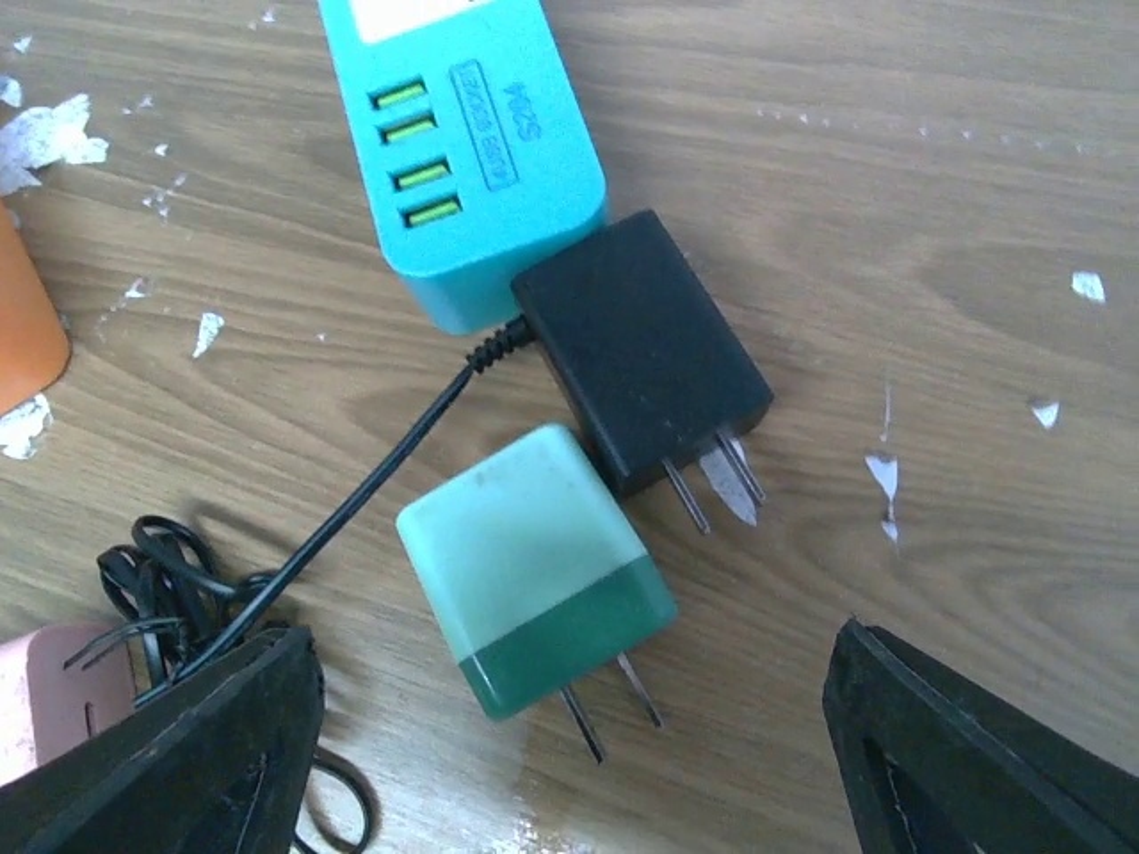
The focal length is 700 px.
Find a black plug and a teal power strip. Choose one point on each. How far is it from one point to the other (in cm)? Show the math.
Black plug: at (659, 378), depth: about 13.2 cm
Teal power strip: at (484, 178), depth: about 14.5 cm
Gap in the image plane: about 5.5 cm
Depth gap = 14.5 - 13.2 = 1.3 cm
Distance = sqrt(gap in the image plane^2 + depth gap^2) = sqrt(5.5^2 + 1.3^2) = 5.7 cm
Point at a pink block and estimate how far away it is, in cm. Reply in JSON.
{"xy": [54, 707], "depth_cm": 13.8}
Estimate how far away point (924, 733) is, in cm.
7.0
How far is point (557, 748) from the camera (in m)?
0.146
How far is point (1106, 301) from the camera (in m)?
0.153
